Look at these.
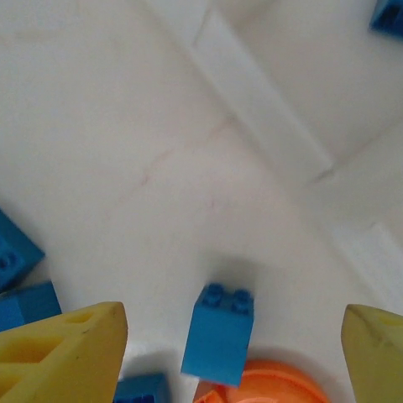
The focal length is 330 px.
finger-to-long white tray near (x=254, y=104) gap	0.101 metres.
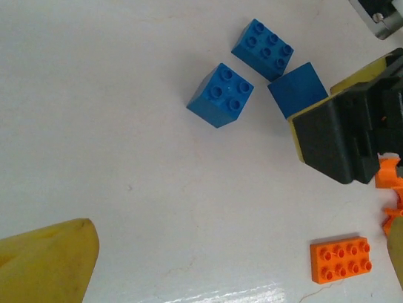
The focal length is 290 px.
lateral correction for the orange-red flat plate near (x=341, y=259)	Right.
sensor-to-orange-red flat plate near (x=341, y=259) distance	0.264 metres.
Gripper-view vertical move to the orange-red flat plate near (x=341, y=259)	Down.
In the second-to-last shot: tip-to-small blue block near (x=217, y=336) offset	0.009 metres to the left, 0.066 metres down and 0.051 metres forward.
